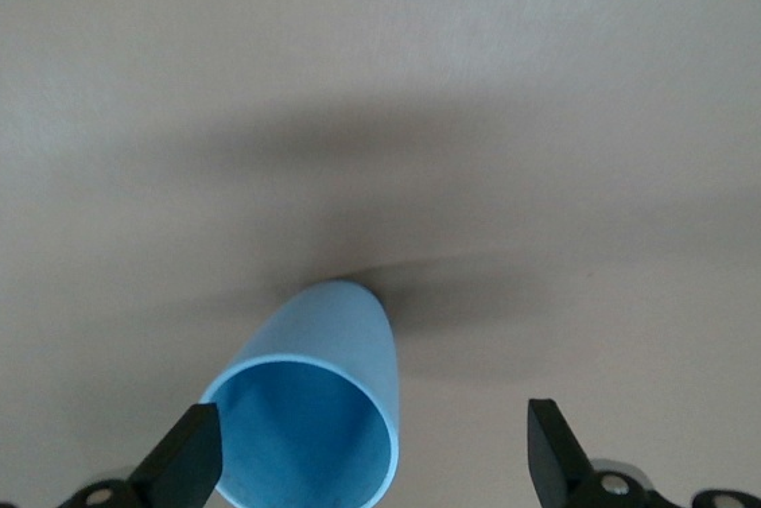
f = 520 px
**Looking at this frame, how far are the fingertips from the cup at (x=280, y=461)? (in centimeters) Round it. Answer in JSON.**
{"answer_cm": 9}

